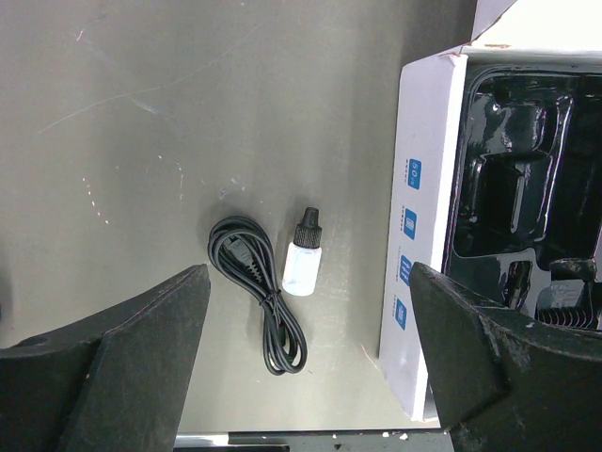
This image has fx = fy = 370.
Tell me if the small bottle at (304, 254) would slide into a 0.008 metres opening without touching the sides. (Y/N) N
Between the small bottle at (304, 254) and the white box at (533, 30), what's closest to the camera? That would be the white box.
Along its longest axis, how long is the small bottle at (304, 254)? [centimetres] Estimated 5.5 centimetres.
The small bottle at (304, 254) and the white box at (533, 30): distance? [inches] The distance is about 6.1 inches.
